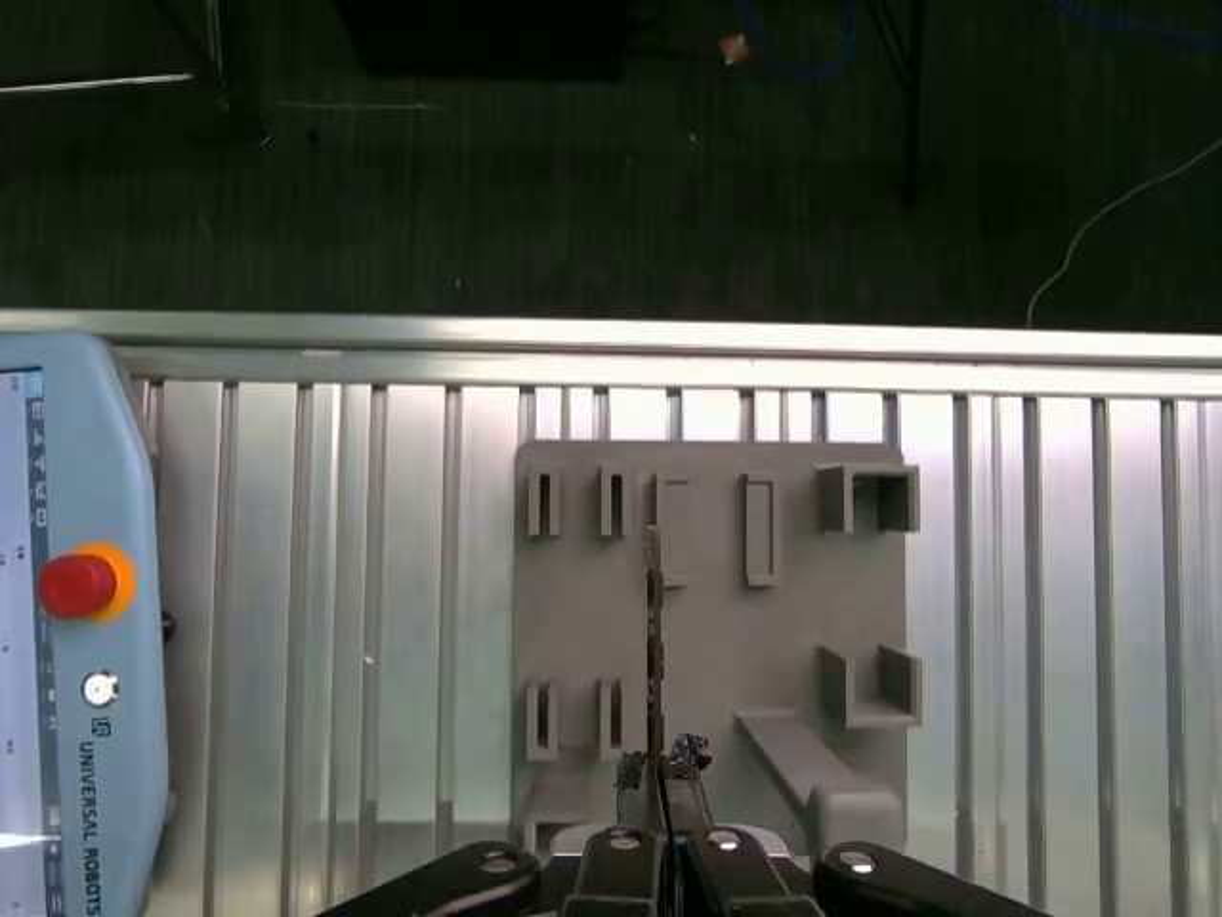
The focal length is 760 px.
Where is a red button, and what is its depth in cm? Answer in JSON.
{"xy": [79, 583], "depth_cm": 33.3}
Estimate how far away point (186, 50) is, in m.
1.09
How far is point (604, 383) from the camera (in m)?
0.41
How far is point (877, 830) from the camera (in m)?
0.26
